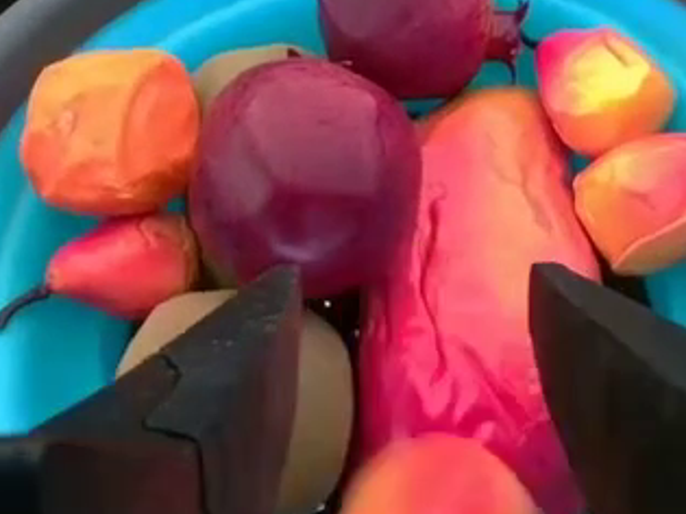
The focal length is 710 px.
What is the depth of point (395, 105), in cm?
13.8
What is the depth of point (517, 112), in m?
0.175
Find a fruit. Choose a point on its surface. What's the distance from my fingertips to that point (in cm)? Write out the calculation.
Where the fingertips would meet: pixel (413, 294), depth ≈ 10.9 cm
Fruit: pixel (107, 149), depth ≈ 15.3 cm
Forward = object depth - fingertip depth = 15.3 - 10.9 = 4.4 cm
Right of the fingertips ≈ -6.2 cm
Down from the fingertips ≈ -2.4 cm
Total distance = √(forward² + right² + down²) = √(4.4² + (-6.2)² + (-2.4)²) = 8.0 cm
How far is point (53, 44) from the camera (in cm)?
17.8
